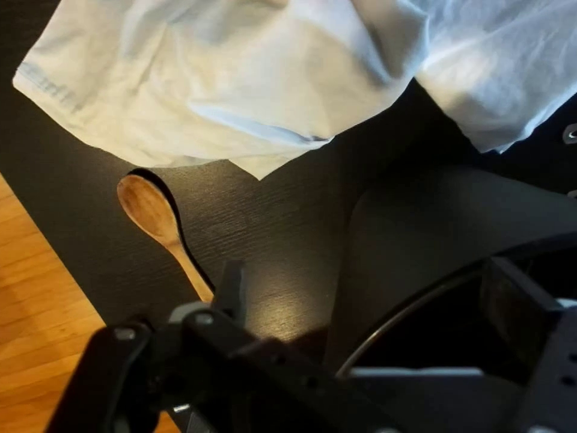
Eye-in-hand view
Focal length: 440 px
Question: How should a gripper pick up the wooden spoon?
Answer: Close the fingers gently across its narrow handle and lift it straight up off the table.

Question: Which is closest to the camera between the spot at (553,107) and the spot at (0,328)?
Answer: spot at (553,107)

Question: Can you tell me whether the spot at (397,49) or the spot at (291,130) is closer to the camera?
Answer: spot at (397,49)

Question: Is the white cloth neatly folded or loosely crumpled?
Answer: Loosely crumpled

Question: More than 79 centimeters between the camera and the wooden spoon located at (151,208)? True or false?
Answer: False.

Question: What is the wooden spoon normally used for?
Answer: It is used for stirring, scooping or serving food.

